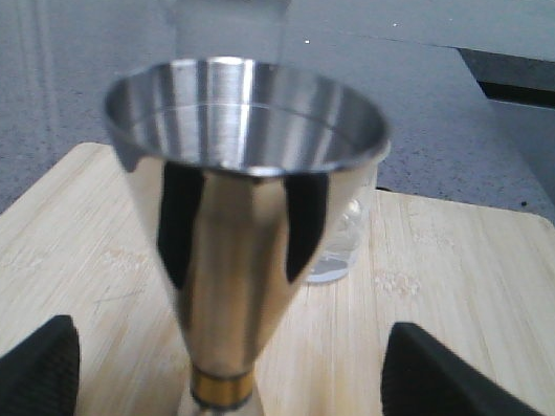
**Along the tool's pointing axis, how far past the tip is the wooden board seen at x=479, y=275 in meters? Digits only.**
0.118

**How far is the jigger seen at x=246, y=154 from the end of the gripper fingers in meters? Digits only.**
0.045

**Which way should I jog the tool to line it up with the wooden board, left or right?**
right

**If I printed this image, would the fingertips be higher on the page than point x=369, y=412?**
yes

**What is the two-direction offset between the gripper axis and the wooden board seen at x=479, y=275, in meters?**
right: 0.115 / down: 0.043

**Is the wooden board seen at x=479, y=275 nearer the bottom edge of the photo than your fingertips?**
no

